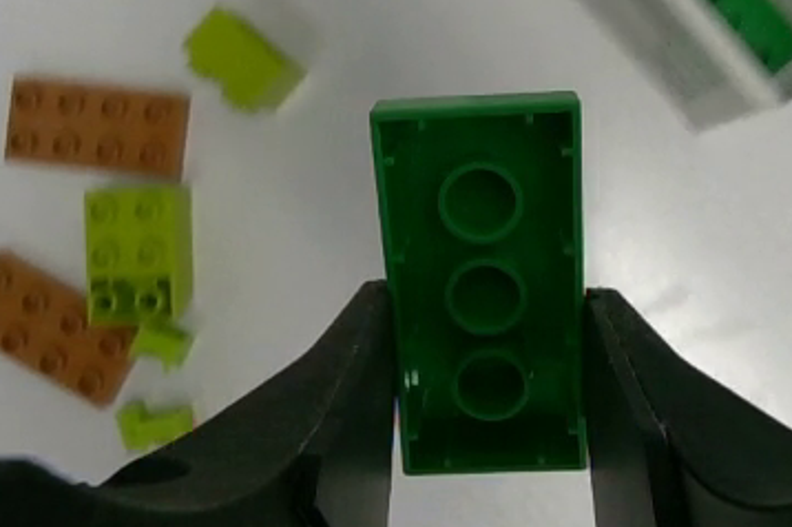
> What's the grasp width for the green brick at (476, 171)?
3.0 cm
